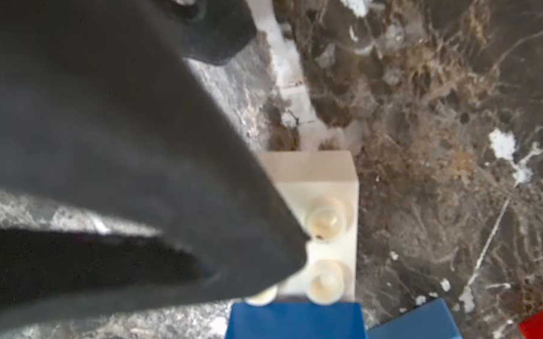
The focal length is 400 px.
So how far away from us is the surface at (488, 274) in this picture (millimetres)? roughly 141 mm
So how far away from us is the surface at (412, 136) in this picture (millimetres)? roughly 125 mm
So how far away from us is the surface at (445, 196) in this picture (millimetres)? roughly 132 mm
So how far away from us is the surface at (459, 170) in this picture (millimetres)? roughly 128 mm
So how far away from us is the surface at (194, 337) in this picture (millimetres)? roughly 159 mm
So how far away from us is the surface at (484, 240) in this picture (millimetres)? roughly 136 mm
